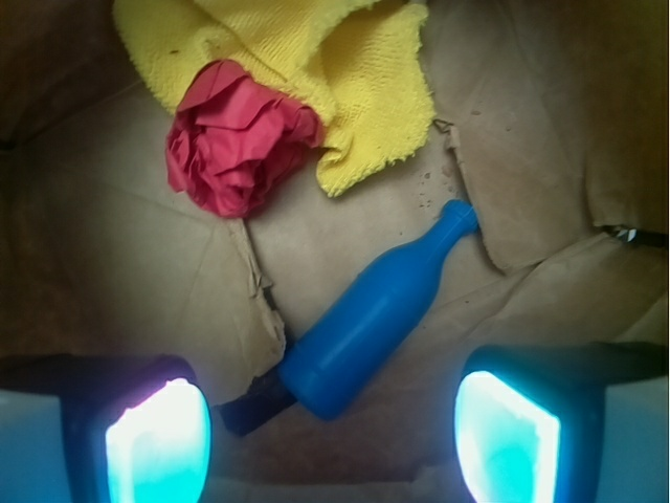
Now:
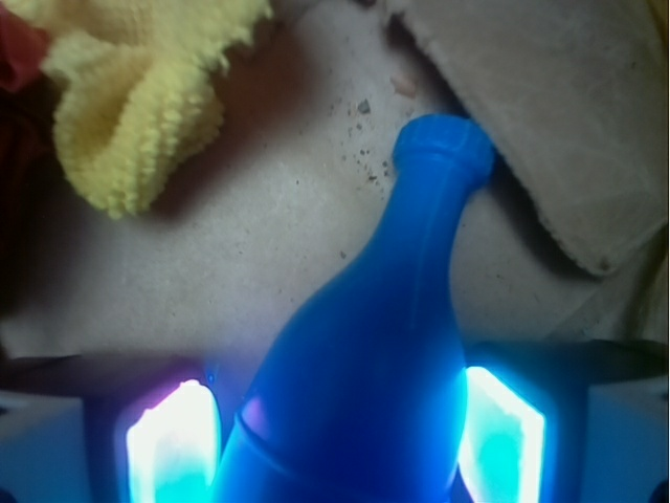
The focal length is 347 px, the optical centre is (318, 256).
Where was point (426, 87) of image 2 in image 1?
[455, 174]
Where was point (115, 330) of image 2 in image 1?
[301, 237]
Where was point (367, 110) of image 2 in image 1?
[428, 177]
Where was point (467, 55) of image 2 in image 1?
[475, 167]
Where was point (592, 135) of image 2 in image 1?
[516, 214]
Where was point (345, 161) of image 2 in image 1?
[413, 196]
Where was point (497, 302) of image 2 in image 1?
[456, 269]
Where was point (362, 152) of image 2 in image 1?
[421, 194]
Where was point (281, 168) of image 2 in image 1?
[386, 191]
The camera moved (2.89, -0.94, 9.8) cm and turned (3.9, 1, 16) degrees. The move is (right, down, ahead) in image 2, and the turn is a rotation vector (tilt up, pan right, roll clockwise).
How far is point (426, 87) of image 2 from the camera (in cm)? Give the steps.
Match in image 1: (455, 174)
Lens distortion: small
Corrected for the turn = (455, 174) rotated by (-3.9, -1, -16) degrees = (422, 166)
Parallax in y = 166 − 87 = 79 px
Pixels from centre = 166 − 256 = -90 px
Depth = (focal length × move down − pixels from centre × move ahead) ÷ parallax = (347 × (-0.94) − (-90) × 9.8) ÷ 79 = (-326.18 − (-882)) ÷ 79 = 555.82 ÷ 79 = 7.0 cm
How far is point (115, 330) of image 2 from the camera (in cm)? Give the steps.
Match in image 1: (301, 237)
Lens distortion: small
Corrected for the turn = (301, 237) rotated by (-3.9, -1, -16) degrees = (294, 267)
Parallax in x = 294 − 115 = 179 px
Pixels from centre = 294 − 318 = -24 px
Depth = (focal length × move right − pixels from centre × move ahead) ÷ parallax = (347 × 2.89 − (-24) × 9.8) ÷ 179 = (1002.83 − (-235.2)) ÷ 179 = 1238.03 ÷ 179 = 6.9 cm
